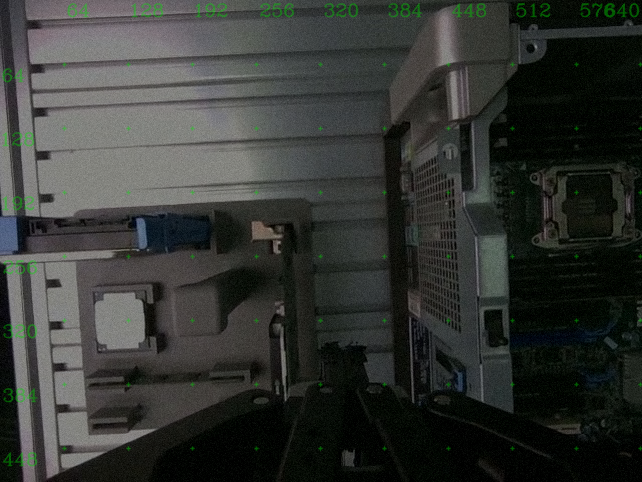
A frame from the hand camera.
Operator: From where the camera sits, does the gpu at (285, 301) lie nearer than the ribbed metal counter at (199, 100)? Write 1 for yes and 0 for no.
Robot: 1
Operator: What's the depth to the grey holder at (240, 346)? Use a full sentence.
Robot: Along the camera's viewing axis, the grey holder at (240, 346) is 36.7 cm out.
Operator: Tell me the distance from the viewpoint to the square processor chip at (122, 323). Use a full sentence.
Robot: The square processor chip at (122, 323) is at a depth of 34.9 cm.
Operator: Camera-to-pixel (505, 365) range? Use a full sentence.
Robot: Along the camera's viewing axis, pixel (505, 365) is 20.6 cm out.
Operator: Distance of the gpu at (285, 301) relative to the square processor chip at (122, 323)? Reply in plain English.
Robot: Straight-line distance, the square processor chip at (122, 323) to the gpu at (285, 301): 16.3 cm.
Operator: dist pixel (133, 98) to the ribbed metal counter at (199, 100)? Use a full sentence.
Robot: A straight line from pixel (133, 98) to the ribbed metal counter at (199, 100) would be 6.2 cm long.
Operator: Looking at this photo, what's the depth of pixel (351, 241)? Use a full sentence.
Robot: Judging by eye, pixel (351, 241) is 37.0 cm from the camera.
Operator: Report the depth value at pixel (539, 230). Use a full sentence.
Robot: The distance from the camera to pixel (539, 230) is 35.4 cm.
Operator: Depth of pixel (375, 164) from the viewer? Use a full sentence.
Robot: Pixel (375, 164) has a depth from the camera of 36.7 cm.
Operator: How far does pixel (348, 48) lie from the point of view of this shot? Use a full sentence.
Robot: Pixel (348, 48) sits 36.2 cm from the camera.
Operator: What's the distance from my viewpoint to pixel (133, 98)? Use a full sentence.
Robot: The z-distance from the camera to pixel (133, 98) is 36.4 cm.
